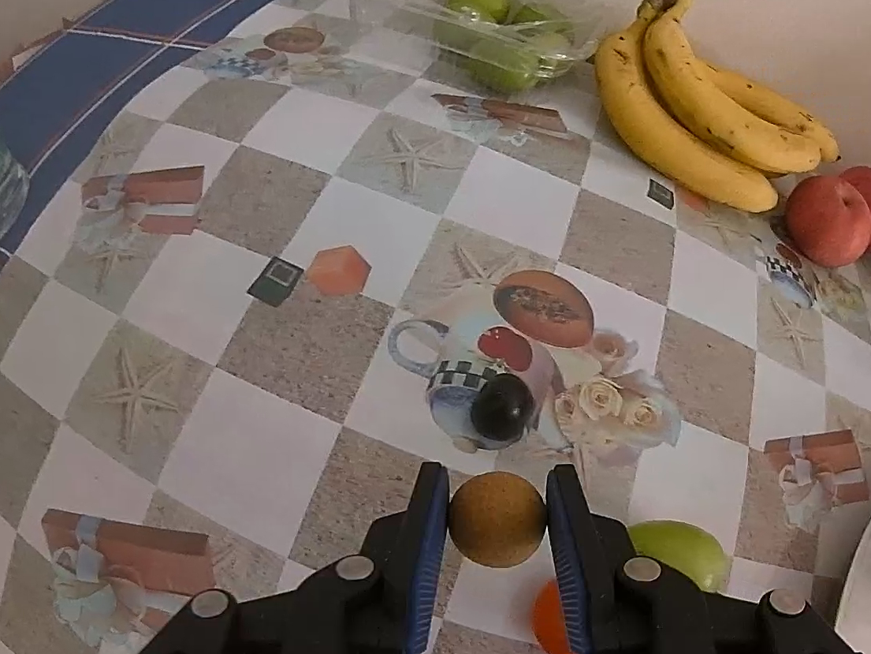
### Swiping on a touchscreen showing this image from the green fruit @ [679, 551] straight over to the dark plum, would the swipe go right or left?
Left.

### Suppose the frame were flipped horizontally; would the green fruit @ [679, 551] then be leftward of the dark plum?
Yes.

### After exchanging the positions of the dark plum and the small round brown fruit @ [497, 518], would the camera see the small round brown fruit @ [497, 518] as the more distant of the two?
Yes.

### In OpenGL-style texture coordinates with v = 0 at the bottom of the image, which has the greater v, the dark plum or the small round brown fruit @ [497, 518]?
The dark plum.

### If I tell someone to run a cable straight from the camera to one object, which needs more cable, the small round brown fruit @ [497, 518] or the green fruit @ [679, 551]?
The green fruit.

